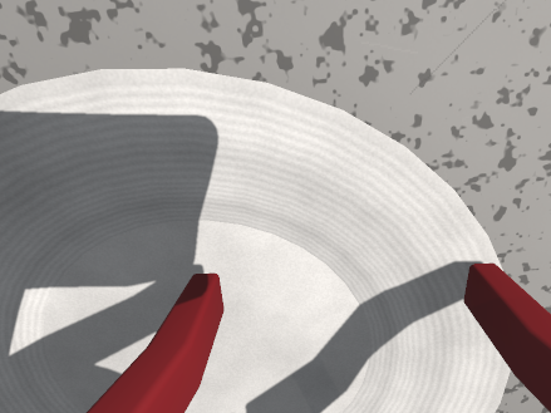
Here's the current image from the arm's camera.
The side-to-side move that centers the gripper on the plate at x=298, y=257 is 1.3 cm left.
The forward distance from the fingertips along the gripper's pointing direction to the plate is 1.5 cm.
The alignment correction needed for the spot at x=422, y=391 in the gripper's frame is 3.3 cm right and 5.6 cm down.
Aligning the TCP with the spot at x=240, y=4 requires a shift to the left.
